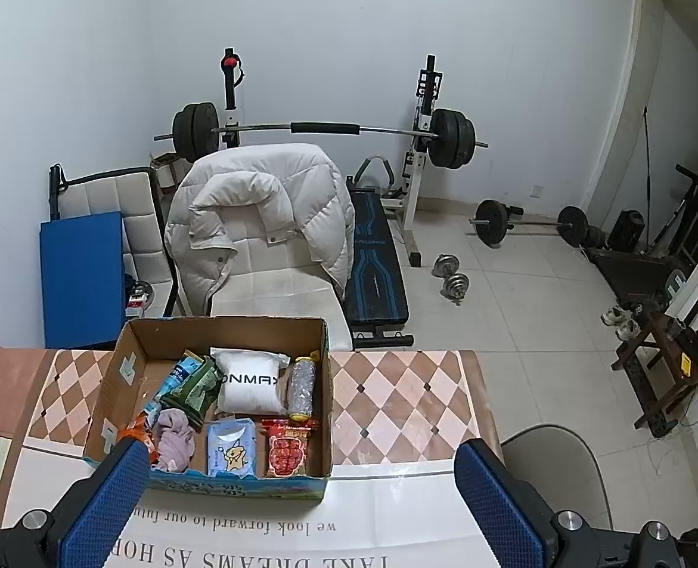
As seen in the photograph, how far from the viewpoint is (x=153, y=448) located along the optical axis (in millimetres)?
431

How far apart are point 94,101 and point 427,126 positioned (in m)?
1.51

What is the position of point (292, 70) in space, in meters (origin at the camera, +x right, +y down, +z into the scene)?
(-0.257, -1.148, 1.713)

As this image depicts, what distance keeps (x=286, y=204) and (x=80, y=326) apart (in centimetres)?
72.3

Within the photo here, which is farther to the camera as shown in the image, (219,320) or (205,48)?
(205,48)

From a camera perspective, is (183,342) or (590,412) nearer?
(183,342)

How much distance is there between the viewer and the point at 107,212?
38.19 inches

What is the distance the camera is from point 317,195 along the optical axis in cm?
107.1

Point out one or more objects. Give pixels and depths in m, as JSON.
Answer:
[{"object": "open cardboard box", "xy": [112, 383], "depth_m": 0.447}, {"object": "red snack bag", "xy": [287, 446], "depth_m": 0.457}, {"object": "white pillow pack", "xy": [251, 386], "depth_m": 0.497}, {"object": "blue tissue pack", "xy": [232, 448], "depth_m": 0.452}, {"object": "green pouch", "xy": [197, 389], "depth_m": 0.500}, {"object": "grey chair", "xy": [560, 467], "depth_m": 0.428}]

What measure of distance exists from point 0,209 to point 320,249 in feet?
3.19

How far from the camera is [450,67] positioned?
176.9 cm

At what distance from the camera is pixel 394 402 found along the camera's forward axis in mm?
574

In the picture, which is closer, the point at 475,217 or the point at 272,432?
the point at 272,432

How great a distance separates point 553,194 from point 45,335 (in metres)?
2.98

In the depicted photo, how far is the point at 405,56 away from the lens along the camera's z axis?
5.644 ft

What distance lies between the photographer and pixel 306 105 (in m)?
1.85

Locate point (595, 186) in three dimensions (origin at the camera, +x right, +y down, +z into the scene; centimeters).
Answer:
(184.3, -78.1, 222.6)

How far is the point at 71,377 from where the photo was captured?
527 mm
